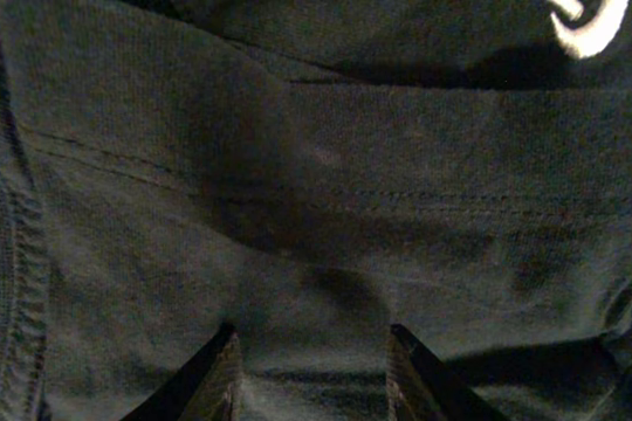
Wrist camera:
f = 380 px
Gripper needs clearance from the logo @ (584, 41). Right or left?
Left
With respect to the logo @ (584, 41), what is the relative position of the black cloth @ (313, 171) along the camera's left/right, up/down and forward/back axes? No need to be exact.
Left by 6cm, down by 3cm, forward by 0cm
